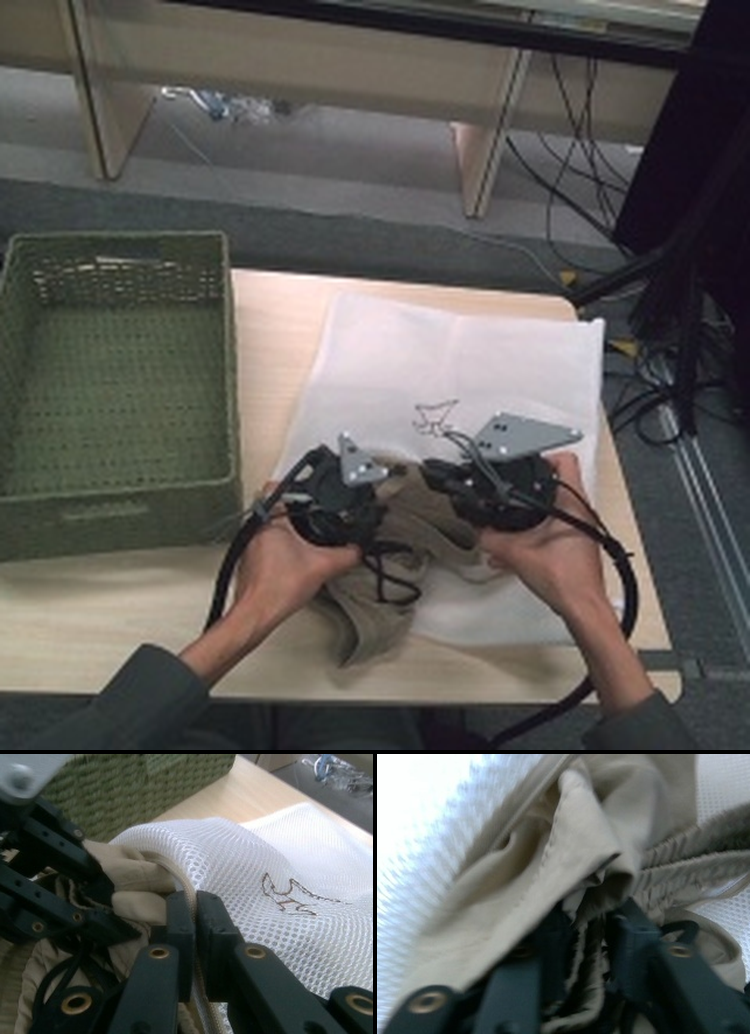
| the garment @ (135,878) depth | 4.6in |
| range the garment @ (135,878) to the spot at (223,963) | 2.4in |
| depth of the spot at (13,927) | 4.7in |
